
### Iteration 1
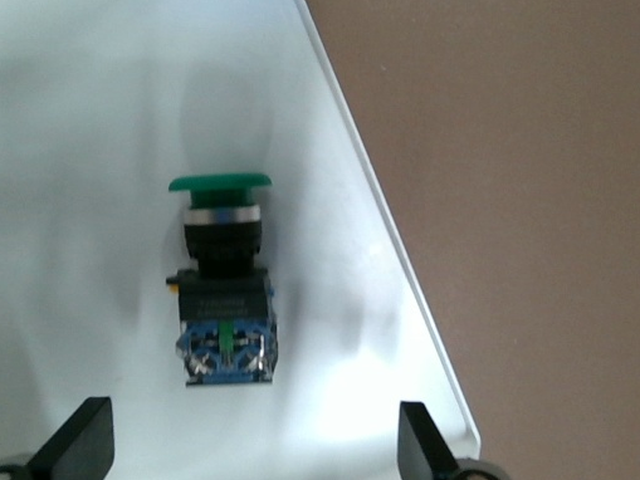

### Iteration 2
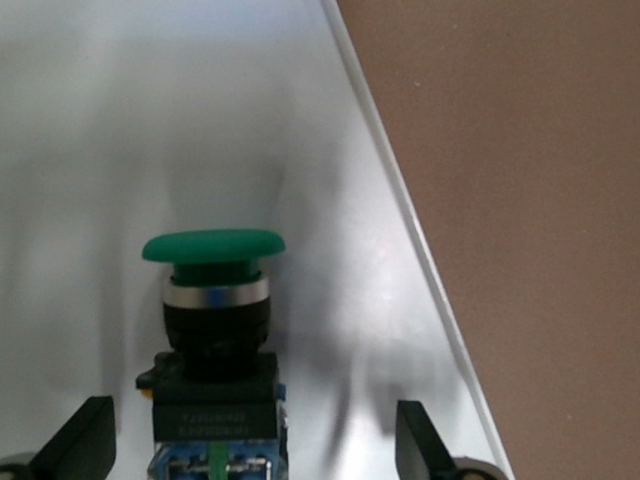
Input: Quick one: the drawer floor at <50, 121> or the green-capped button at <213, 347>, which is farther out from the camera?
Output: I think the drawer floor.
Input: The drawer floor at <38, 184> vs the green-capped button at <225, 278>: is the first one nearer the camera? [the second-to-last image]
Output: No.
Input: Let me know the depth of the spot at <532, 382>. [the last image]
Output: It's roughly 9.2 inches from the lens.
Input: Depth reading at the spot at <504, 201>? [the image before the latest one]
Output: Somewhere near 11.1 inches.
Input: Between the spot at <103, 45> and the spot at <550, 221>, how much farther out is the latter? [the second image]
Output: Looks like 2.8 inches.
